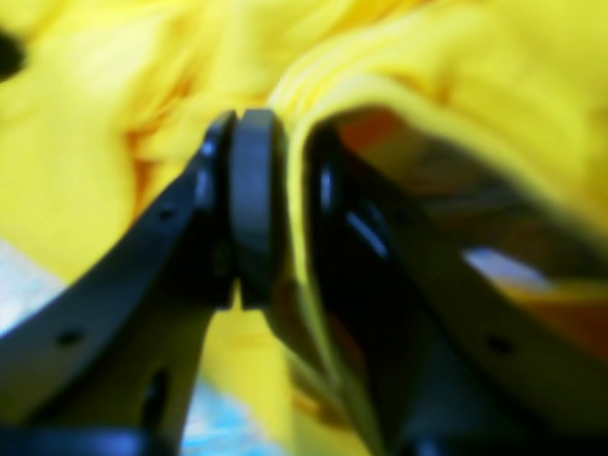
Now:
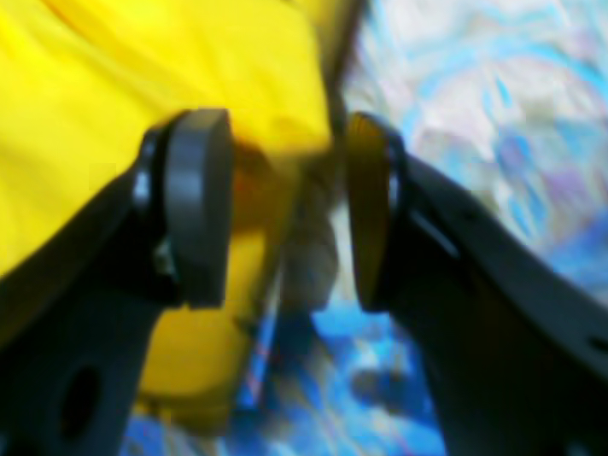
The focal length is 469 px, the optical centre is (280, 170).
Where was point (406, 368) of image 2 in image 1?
hidden
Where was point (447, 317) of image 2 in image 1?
on the gripper
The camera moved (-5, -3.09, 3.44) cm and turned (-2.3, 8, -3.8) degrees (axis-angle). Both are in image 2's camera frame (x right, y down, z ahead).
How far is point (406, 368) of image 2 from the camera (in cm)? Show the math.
Same point in image 1: hidden, so can't triangulate
Depth ≈ 18.5 cm
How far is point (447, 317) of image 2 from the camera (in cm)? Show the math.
Same point in image 1: it moves with the camera, so can't triangulate
Depth ≈ 7.7 cm
